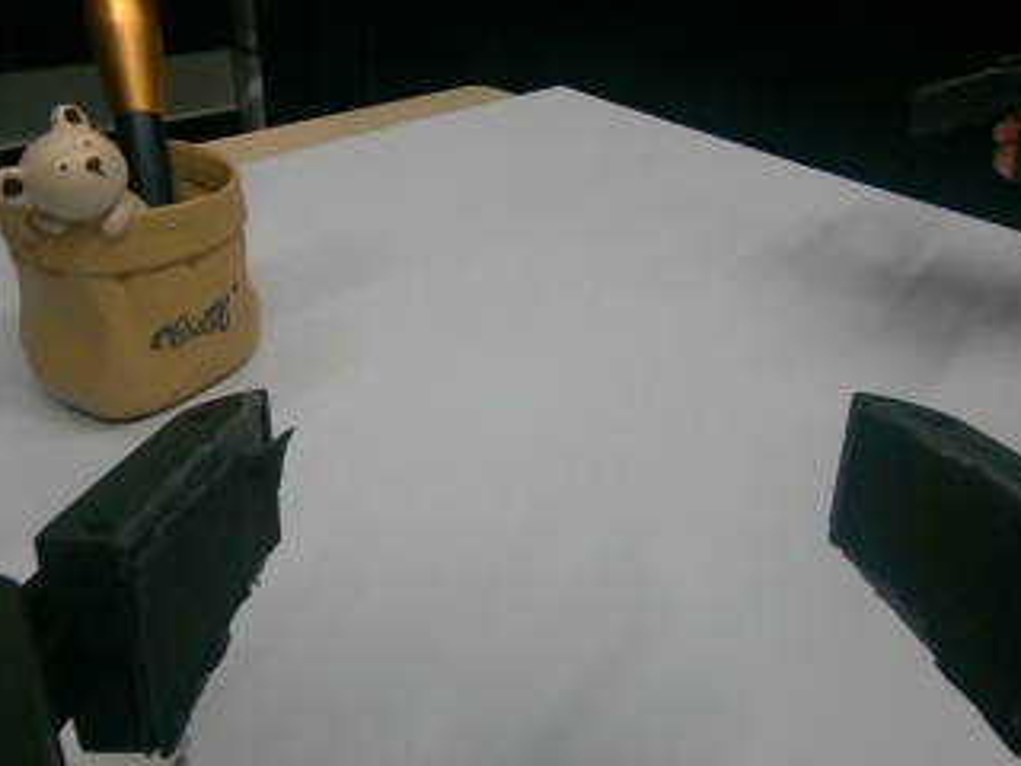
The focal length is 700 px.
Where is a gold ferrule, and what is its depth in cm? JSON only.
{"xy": [119, 39], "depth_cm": 24.5}
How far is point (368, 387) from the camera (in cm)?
28.8
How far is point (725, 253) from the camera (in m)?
0.426
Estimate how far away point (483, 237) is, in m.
0.407
